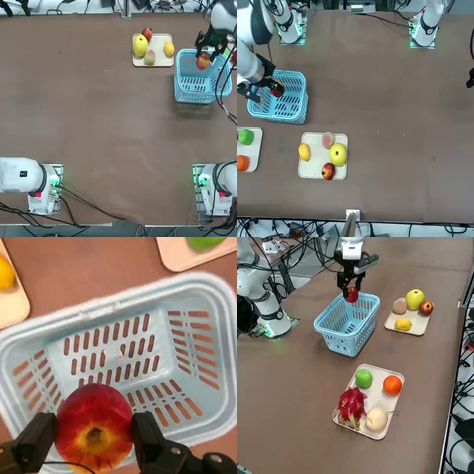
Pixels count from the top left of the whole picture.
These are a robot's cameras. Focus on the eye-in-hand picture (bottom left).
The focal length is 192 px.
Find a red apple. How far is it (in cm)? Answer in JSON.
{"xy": [93, 426], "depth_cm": 12.7}
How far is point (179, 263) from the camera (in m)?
0.38
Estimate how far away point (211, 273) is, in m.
0.39
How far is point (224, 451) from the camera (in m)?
0.50
